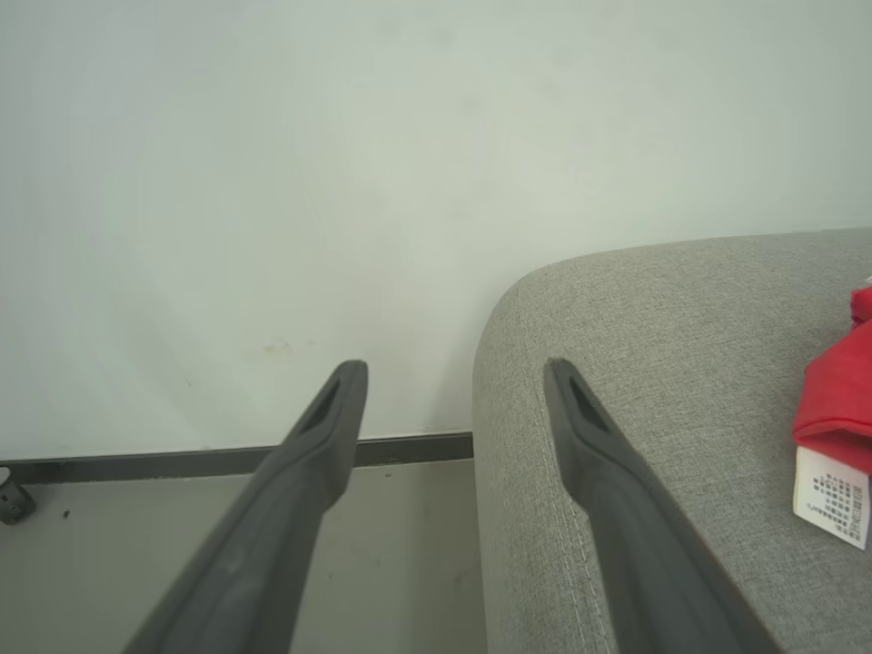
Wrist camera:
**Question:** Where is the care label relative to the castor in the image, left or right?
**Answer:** right

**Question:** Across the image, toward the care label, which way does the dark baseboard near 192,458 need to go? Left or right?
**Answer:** right

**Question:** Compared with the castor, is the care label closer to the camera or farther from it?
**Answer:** closer

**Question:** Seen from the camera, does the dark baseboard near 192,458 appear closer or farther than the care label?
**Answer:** farther

